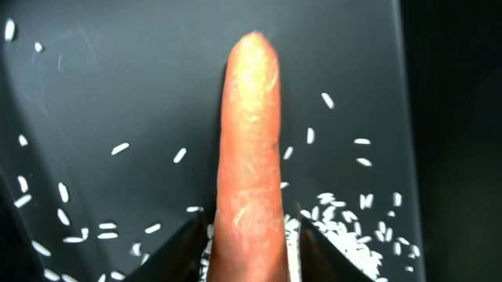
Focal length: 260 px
> Which way would a fan aimed from the carrot at <249, 133> at the rice at <346, 235> push the air, left or right as seen by the camera?
right
> Approaching the rice at <346, 235> to sweep it over to the carrot at <249, 133>: come at it from the left or right, in camera terms?
right
> In normalised coordinates running from -1 at the left edge to +1 at the right edge, is the black tray at <103, 87>'s horizontal coordinate negative or positive?
negative
